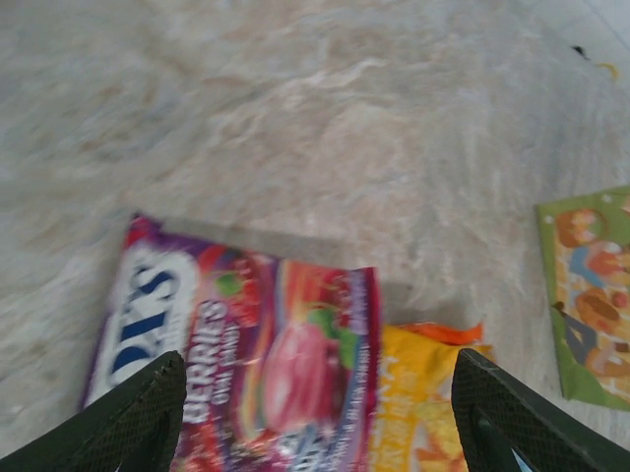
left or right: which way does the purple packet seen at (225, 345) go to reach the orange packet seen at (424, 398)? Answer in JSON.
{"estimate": "right"}

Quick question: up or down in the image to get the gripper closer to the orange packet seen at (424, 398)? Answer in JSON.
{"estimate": "down"}

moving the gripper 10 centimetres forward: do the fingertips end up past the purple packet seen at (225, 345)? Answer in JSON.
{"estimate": true}

